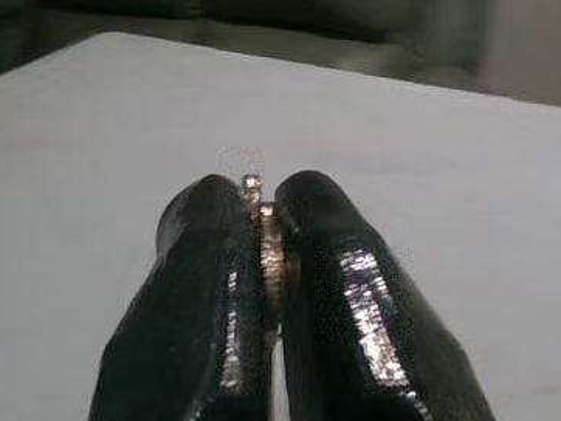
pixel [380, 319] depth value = 6.7 centimetres
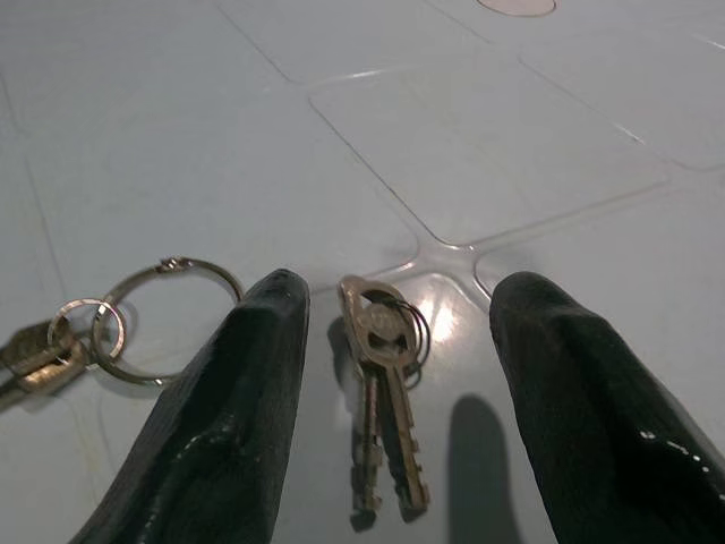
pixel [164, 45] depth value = 22.9 centimetres
